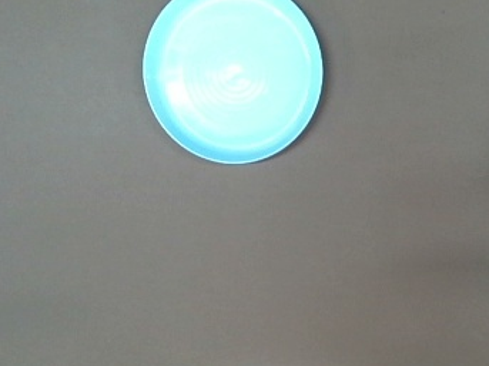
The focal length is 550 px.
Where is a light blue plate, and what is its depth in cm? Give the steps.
Position in the image: (231, 61)
Opposite edges: (143, 70), (322, 70)
Span in the image = 322 - 143 = 179 px
Real span ≈ 18.6 cm
Distance from the camera = focal length × real span / span in the image = 550 × 18.6 / 179 = 57.2 cm
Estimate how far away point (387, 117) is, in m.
0.58
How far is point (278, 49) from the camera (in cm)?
57.0
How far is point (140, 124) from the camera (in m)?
0.60
